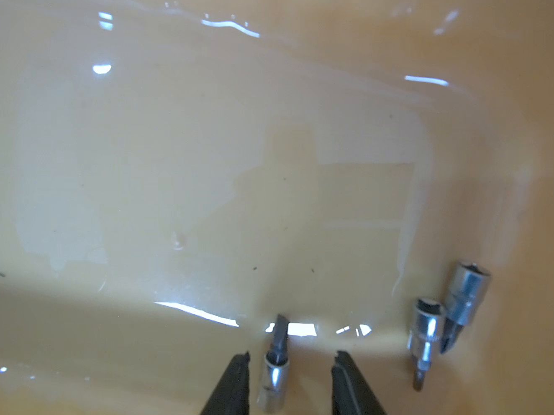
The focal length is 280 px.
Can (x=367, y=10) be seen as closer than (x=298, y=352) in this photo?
Yes

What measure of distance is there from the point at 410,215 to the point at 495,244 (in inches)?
1.22

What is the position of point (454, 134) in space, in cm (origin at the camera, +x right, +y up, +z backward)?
(5.6, 2.1, -8.6)

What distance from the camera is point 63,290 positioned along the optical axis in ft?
0.350

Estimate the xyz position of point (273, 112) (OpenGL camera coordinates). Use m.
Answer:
(-0.001, 0.028, -0.088)

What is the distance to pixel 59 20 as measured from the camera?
86 mm

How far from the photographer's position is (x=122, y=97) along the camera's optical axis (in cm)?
9.0

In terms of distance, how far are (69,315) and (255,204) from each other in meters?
0.082

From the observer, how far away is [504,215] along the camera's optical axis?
9.0cm

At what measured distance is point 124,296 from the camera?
106mm

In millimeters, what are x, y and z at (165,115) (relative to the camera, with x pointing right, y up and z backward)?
(-35, 27, -90)

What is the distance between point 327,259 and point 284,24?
0.233 ft

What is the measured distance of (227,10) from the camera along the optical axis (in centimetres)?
8.5

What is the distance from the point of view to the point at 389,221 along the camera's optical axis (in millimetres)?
94

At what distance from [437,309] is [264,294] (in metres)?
0.060

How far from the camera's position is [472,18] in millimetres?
81

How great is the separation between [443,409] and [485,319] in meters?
0.038

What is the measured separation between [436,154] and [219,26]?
0.076 m

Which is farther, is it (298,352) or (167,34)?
(298,352)

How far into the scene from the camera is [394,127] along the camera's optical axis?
8.7cm
